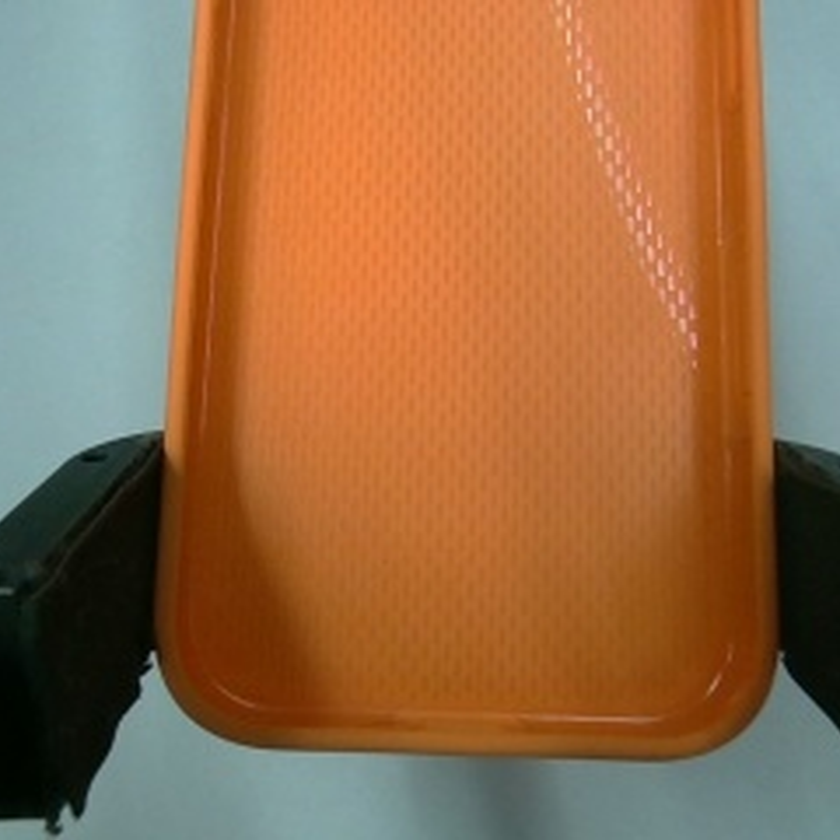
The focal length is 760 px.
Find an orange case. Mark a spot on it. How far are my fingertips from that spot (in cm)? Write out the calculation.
Where the fingertips would meet: pixel (445, 478), depth ≈ 11.2 cm
Orange case: pixel (463, 568), depth ≈ 8.7 cm
Ahead = object depth - fingertip depth = 8.7 - 11.2 = -2.5 cm
Right of the fingertips ≈ 0.0 cm
Down from the fingertips ≈ 0.9 cm
Total distance = √(ahead² + right² + down²) = √((-2.5)² + 0.0² + 0.9²) = 2.7 cm
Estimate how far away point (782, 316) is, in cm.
17.4
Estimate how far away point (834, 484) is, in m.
0.076
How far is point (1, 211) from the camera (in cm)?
17.7
